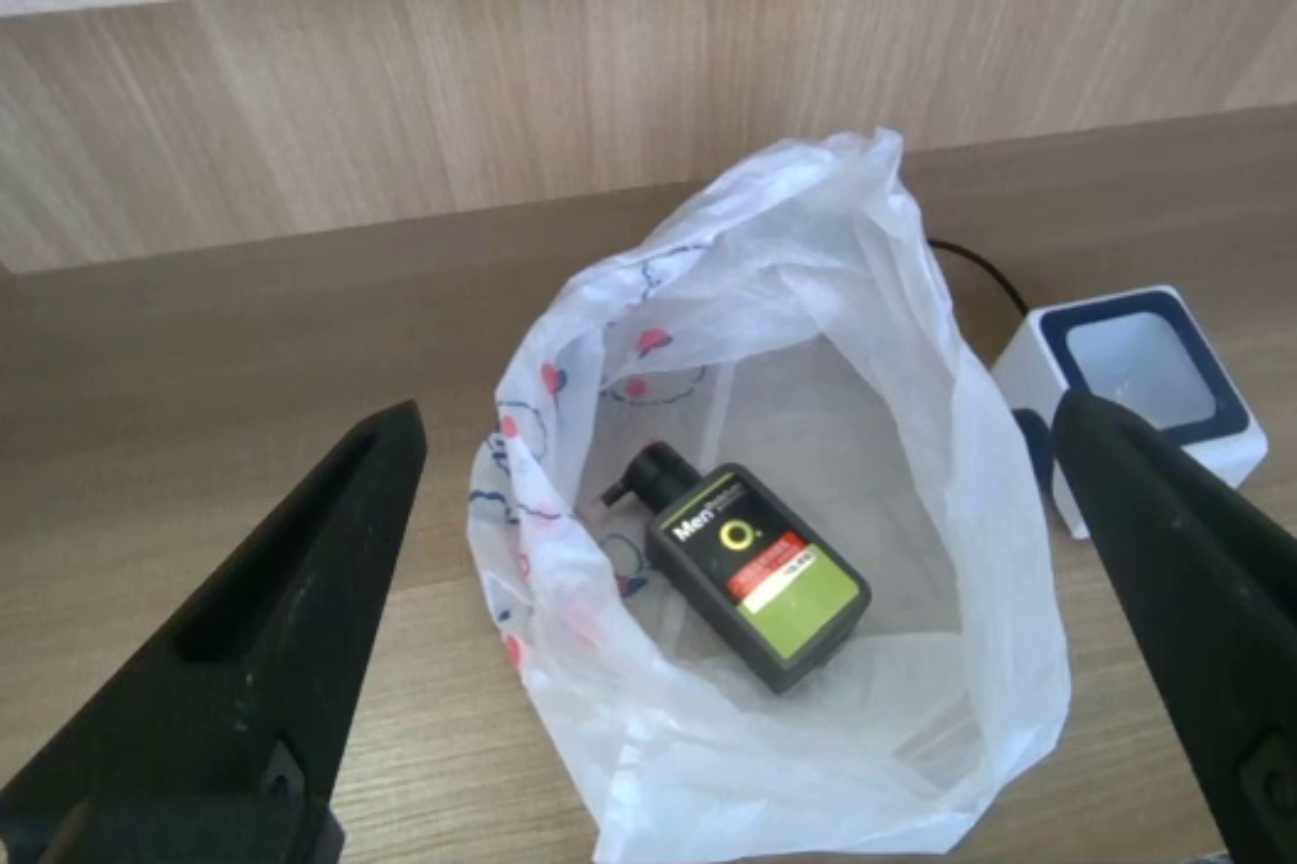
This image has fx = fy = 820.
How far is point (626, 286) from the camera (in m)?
0.40
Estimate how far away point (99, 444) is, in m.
0.44
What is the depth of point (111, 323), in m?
0.48
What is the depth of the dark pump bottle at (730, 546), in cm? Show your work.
Physical span ≈ 12.8 cm
Endpoints: (638, 454), (832, 649)
Apparent span = √((832 − 638)² + (649 − 454)²) = 275 px
Distance = focal length × physical span / apparent span = 820 × 12.8 / 275 = 38.2 cm
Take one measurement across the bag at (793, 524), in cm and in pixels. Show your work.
Physical span ≈ 23.1 cm
Endpoints: (505, 642), (1017, 433)
Apparent span = √((1017 − 505)² + (642 − 433)²) = 553 px
